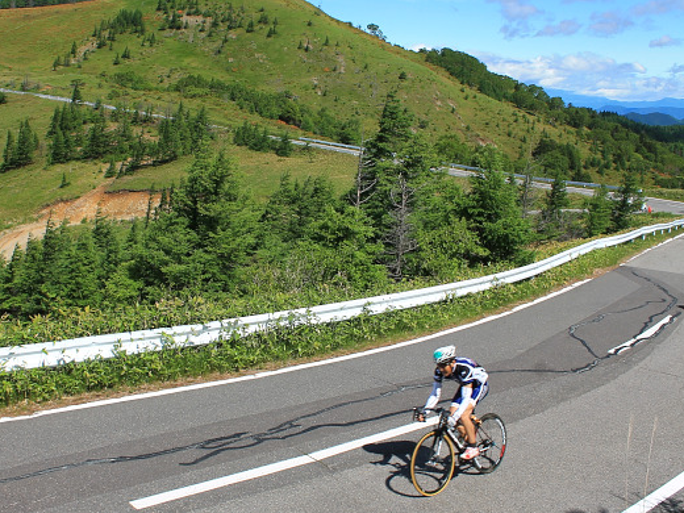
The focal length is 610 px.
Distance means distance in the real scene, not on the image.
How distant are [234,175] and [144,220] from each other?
21615 millimetres

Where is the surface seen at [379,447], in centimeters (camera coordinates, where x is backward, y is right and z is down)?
(-664, 40, 207)

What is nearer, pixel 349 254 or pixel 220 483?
pixel 220 483

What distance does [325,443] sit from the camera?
6.62 metres

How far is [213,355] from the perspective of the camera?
878cm

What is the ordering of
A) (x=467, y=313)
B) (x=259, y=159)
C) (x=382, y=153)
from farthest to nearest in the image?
(x=259, y=159) > (x=382, y=153) > (x=467, y=313)

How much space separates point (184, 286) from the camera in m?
24.9

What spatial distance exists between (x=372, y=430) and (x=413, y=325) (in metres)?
4.73

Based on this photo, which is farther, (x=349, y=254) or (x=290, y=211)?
(x=290, y=211)

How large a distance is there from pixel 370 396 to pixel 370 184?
19.8 m

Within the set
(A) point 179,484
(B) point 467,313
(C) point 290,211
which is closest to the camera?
(A) point 179,484

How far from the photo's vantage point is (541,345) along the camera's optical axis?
11.2 metres

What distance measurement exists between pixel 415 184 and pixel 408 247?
11.0 ft

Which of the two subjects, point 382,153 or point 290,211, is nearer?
point 382,153

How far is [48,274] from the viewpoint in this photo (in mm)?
32688

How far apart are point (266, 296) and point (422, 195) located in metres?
16.4

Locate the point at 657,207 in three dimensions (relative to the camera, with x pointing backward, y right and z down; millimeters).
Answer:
(-60704, 29834, -4706)

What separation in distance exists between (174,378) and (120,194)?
45587 millimetres

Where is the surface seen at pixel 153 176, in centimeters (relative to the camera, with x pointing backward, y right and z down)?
(-5254, -1677, -708)

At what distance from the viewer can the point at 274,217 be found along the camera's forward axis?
120 ft

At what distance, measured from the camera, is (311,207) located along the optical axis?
3688 centimetres

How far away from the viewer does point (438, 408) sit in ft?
19.9

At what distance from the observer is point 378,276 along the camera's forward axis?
62.6 ft
